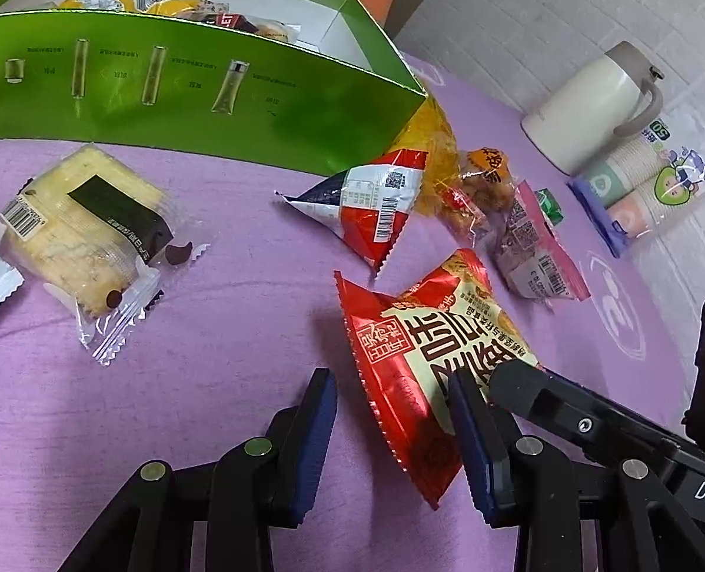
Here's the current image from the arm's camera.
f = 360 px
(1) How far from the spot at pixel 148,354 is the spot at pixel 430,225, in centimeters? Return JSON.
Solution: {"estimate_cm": 17.9}
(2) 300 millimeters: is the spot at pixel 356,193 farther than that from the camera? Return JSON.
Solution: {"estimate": false}
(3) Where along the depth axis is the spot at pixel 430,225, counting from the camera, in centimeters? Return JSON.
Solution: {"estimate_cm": 22.6}
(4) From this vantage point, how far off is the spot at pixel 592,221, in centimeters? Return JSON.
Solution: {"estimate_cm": 46.0}
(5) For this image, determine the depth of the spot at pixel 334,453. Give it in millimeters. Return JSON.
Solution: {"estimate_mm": 121}
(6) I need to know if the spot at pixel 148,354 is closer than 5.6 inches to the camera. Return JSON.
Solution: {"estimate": true}
